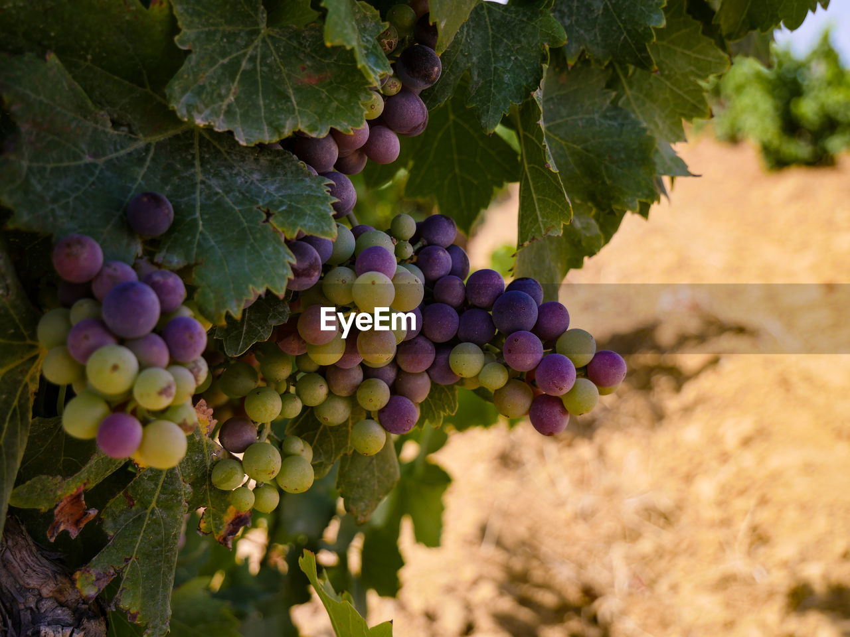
Is the distance from the camera to the green leaf located at (595,142) greater than the distance to the grape bunch located at (127,346)?
Yes
How far into the scene is the vine leaf located at (537,179), counting from the camera?
38.9 centimeters
How far is it from the vine leaf located at (537,179) over to the green leaf located at (595,142)?
6.9 centimeters
